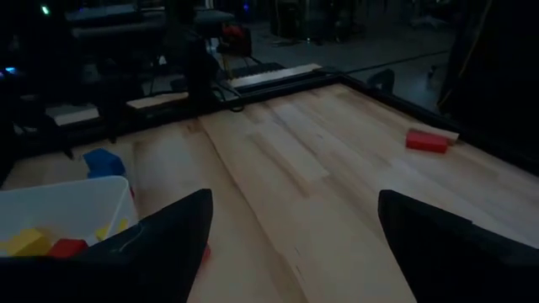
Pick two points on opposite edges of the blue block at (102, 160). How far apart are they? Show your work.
True size ≈ 6.4 cm
Endpoints: (84, 158), (122, 163)
Apparent size = √((122 - 84)² + (163 - 158)²) = 38 px
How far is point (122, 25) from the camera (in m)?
0.799
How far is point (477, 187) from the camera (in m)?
0.381
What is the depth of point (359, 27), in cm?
496.2
